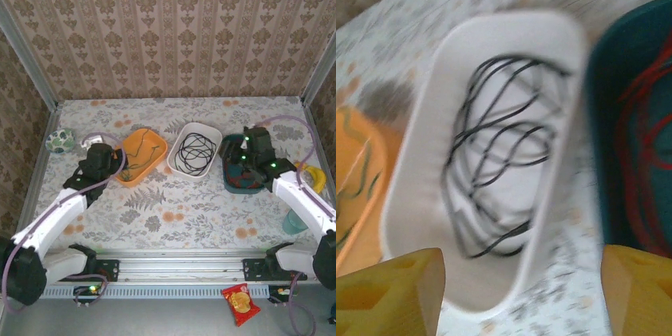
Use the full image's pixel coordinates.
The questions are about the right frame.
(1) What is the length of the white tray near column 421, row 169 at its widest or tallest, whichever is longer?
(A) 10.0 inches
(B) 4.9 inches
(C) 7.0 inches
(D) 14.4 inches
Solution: A
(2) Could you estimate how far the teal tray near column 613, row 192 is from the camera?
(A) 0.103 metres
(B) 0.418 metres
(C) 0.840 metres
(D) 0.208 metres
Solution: D
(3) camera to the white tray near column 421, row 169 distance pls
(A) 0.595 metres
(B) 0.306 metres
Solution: B
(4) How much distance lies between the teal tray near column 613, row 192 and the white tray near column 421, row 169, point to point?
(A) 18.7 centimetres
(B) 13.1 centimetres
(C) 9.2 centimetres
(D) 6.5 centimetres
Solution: A
